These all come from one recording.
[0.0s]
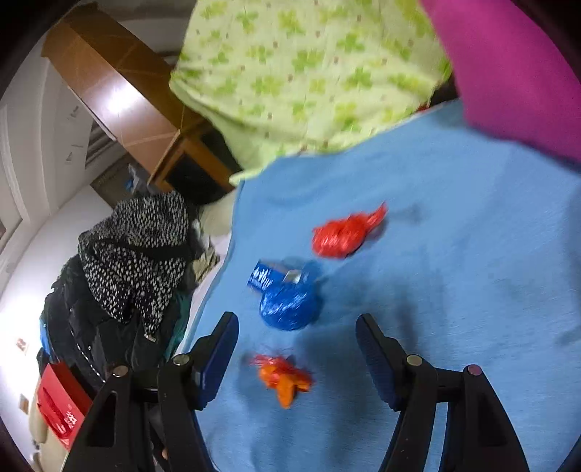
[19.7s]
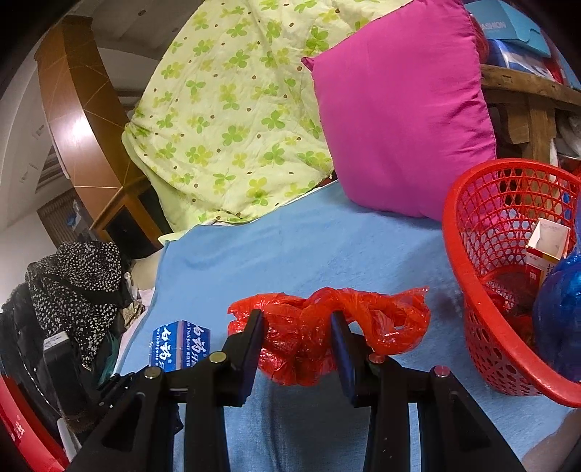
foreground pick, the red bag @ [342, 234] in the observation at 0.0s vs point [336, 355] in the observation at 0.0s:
Point [336, 355] in the observation at 0.0s.
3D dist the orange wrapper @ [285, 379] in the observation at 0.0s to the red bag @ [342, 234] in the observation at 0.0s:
19.1 cm.
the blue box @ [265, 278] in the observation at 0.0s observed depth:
36.2 cm.
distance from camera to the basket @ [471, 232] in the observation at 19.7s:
16.6 cm.
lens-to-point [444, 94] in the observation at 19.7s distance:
16.5 cm.
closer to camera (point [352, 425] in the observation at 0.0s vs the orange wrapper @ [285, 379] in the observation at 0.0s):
Point [352, 425] in the observation at 0.0s.
